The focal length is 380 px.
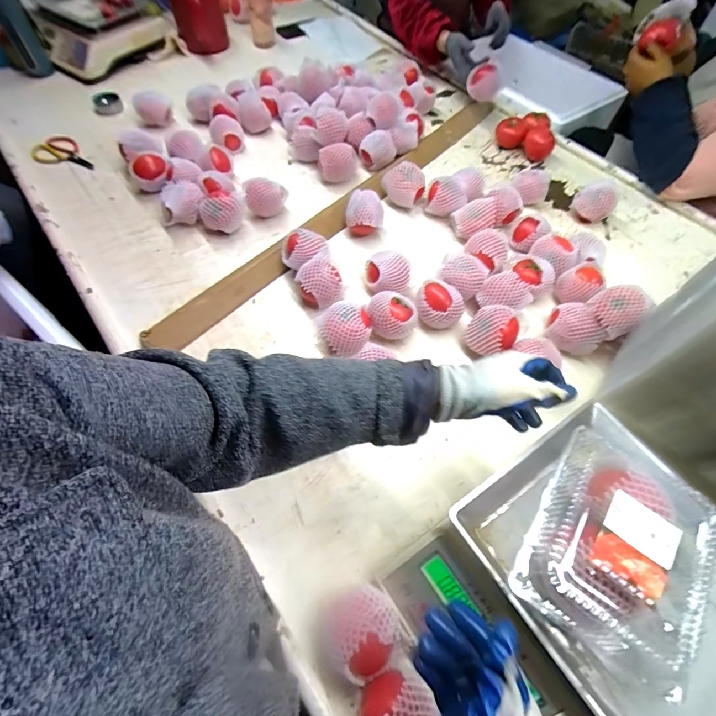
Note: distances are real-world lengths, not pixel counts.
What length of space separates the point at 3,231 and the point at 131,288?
0.209 metres

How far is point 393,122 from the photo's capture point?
904mm

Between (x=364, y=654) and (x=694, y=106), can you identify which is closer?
(x=364, y=654)

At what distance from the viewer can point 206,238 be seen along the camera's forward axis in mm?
803

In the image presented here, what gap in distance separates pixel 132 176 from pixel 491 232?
2.584 feet

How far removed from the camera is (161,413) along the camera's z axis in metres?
0.254

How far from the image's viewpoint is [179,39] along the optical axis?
1.147 metres

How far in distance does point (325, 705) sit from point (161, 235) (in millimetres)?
835

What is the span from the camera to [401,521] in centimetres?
53.5

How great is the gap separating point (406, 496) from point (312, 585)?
171 millimetres

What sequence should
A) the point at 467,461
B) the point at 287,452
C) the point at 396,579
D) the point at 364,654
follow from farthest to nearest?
the point at 467,461, the point at 396,579, the point at 364,654, the point at 287,452

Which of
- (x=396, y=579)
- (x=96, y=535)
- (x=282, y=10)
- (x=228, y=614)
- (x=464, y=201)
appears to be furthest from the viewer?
(x=282, y=10)

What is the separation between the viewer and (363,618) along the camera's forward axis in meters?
0.411

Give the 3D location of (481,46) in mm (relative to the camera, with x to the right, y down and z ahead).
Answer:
(384, -969, 1180)

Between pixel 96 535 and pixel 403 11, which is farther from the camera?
pixel 403 11

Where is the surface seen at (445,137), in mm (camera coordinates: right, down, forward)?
(231, -583, 1002)

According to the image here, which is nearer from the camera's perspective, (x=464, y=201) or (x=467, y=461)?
(x=467, y=461)

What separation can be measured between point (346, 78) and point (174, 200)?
1.915 feet

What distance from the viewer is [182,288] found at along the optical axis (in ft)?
2.445

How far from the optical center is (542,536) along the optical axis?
0.357 meters

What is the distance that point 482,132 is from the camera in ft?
3.432

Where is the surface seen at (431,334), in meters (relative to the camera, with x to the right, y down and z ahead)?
(0.138, -0.044, 0.709)

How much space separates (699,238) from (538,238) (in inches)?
16.00
